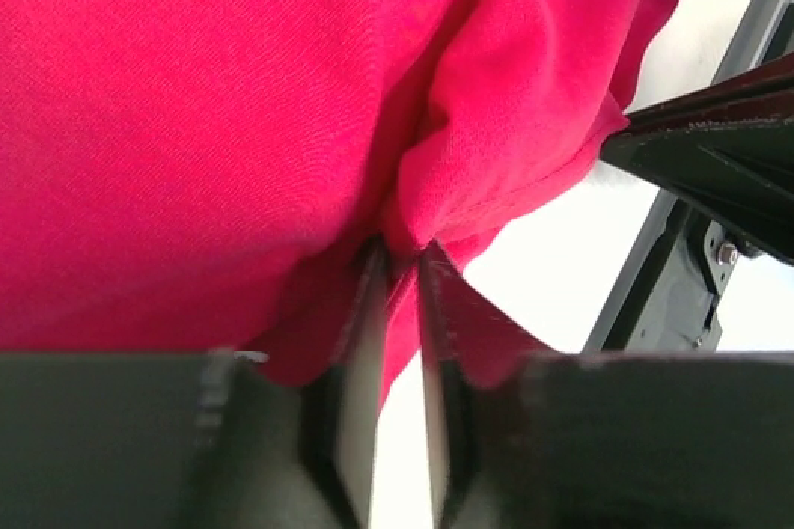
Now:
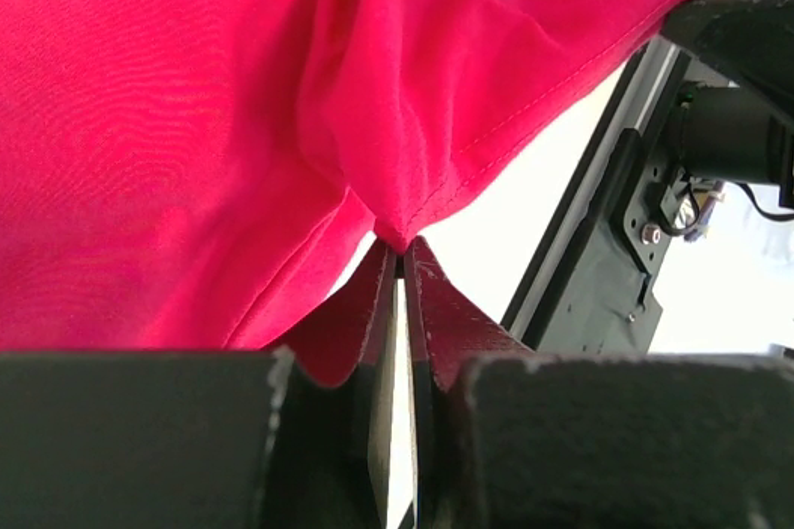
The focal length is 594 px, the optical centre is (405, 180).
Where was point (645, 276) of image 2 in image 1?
[713, 297]
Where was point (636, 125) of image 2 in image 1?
hidden
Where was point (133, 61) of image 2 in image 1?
[261, 52]
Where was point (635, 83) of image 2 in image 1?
hidden
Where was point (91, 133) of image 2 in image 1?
[206, 146]
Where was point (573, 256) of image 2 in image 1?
[650, 277]
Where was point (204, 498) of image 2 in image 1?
on the gripper
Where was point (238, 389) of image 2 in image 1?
on the gripper
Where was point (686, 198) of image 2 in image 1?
hidden
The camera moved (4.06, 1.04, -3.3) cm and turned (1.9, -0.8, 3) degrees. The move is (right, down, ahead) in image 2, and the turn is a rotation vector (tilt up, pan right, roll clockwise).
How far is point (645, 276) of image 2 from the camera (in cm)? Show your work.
Same point in image 1: (713, 297)
Lens distortion: small
Corrected for the turn = (713, 297) rotated by (-1.9, 0.8, -3) degrees = (732, 302)
Parallax in x = 732 − 645 = 87 px
Pixels from centre = 732 − 405 = 327 px
Depth = (focal length × move right − pixels from centre × move ahead) / parallax = (594 × 4.06 − 327 × (-3.3)) / 87 = (2411.64 − (-1079.1)) / 87 = 3490.74 / 87 = 40.1 cm
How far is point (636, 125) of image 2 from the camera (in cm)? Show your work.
Same point in image 1: hidden, so can't triangulate
Estimated depth ≈ 38.0 cm
